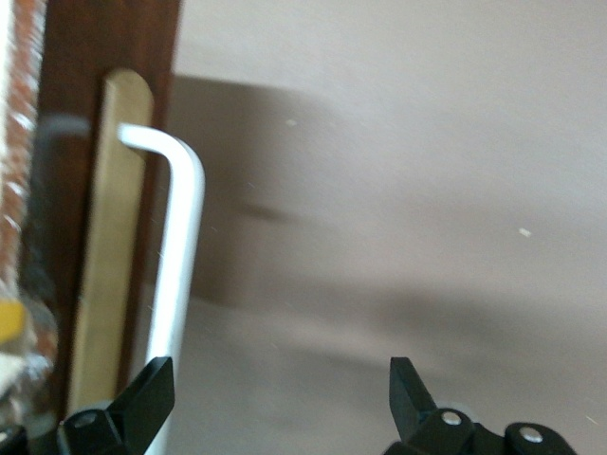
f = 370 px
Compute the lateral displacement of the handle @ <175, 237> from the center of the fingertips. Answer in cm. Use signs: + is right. -4
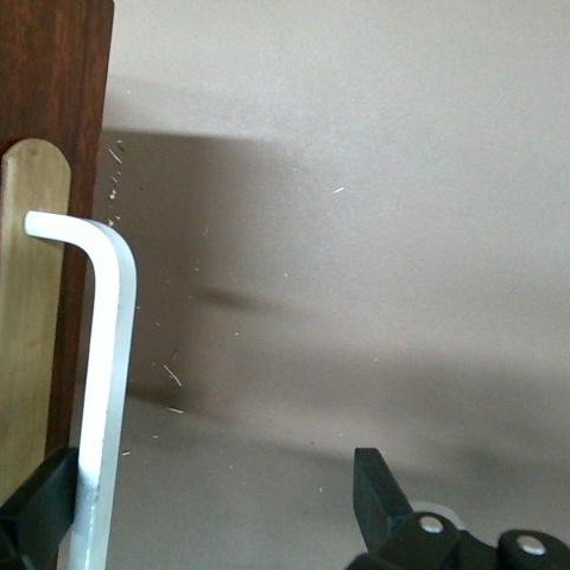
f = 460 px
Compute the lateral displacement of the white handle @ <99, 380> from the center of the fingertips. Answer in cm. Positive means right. -3
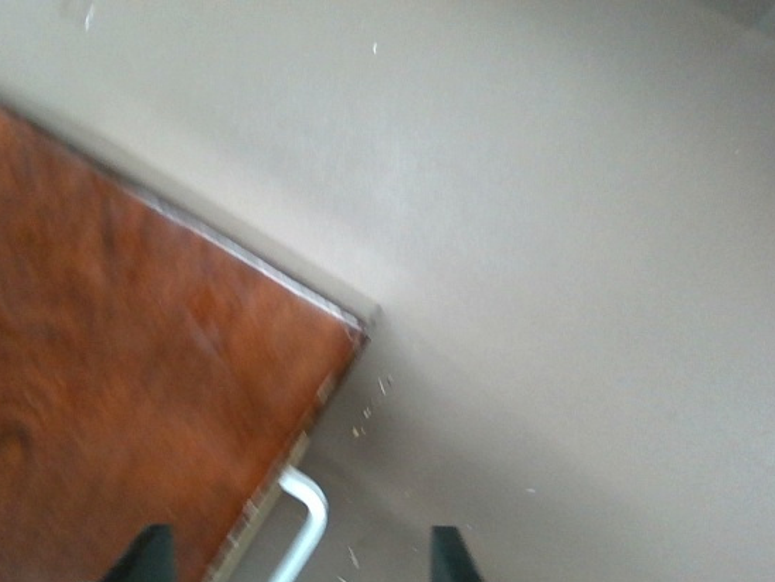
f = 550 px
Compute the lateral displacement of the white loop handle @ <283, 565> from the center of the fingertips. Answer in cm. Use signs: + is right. -3
